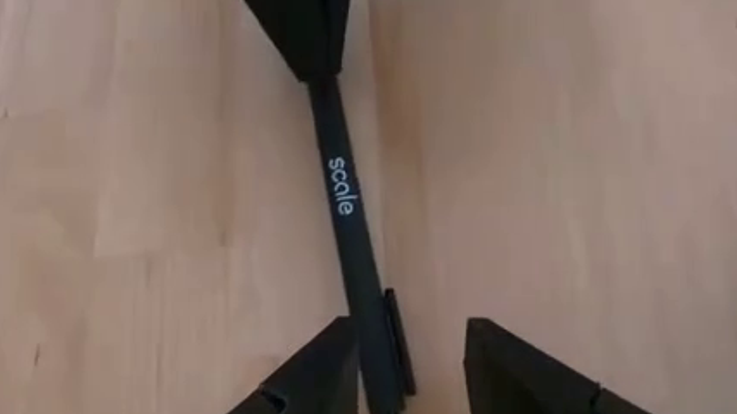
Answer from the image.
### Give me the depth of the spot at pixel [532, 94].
18 cm

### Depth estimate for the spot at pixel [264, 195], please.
17 cm

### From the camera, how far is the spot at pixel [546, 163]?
17 cm

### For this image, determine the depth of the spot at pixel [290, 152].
18 cm

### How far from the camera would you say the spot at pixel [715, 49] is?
18 cm

